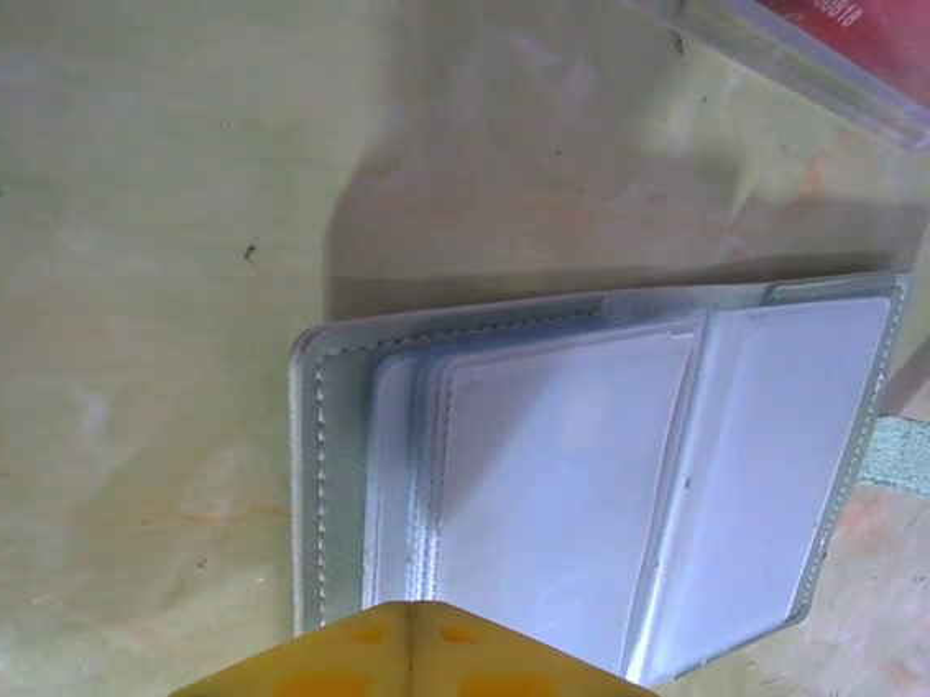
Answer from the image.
Taken left-right from the claw, the card holder at (610, 472) is located 1.4in right.
Taken left-right from the claw, the red credit card at (884, 33) is located 3.1in right.
Counting only the direction the gripper points, the red credit card at (884, 33) is ahead of the jaw tips by 2.3in.
In the pointing direction, the distance still to close between the jaws and the card holder at (610, 472) is 1.1in.
